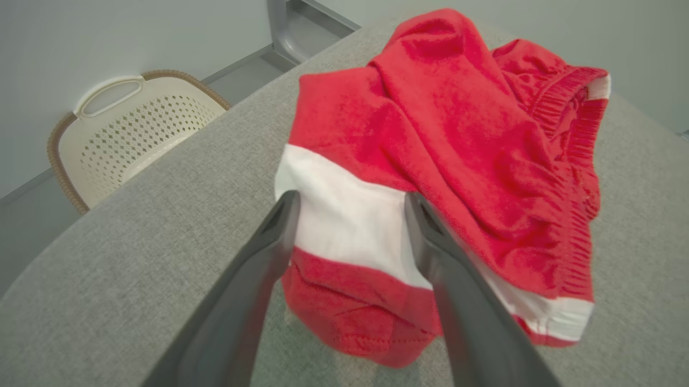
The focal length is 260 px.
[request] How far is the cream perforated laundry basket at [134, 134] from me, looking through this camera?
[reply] Approx. 49.2 centimeters.
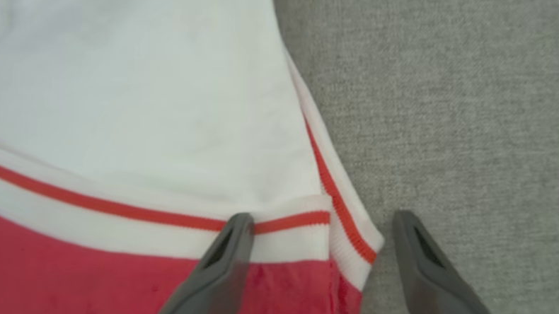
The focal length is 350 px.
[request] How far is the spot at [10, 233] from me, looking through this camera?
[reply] Approx. 11.6 centimeters.
